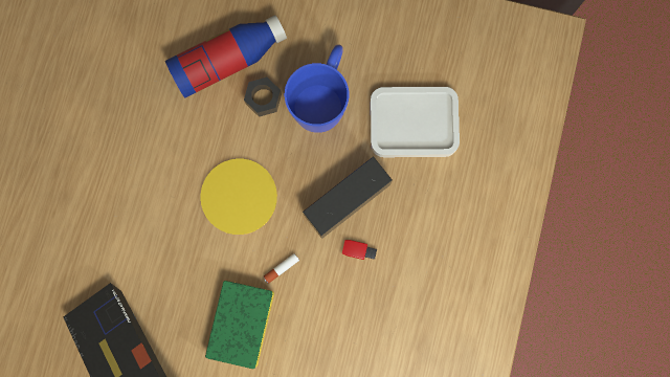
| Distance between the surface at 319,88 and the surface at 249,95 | 0.08 meters |
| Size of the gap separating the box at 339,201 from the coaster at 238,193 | 0.03 meters |
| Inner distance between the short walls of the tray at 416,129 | 0.09 meters |
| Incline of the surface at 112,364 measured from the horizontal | 26° |
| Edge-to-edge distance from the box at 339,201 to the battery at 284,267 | 0.04 meters |
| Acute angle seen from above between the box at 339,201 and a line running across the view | 38° |
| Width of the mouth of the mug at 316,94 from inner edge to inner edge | 0.07 meters |
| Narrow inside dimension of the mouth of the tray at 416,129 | 0.07 meters |
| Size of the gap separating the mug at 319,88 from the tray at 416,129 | 0.03 meters |
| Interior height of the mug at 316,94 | 0.06 meters |
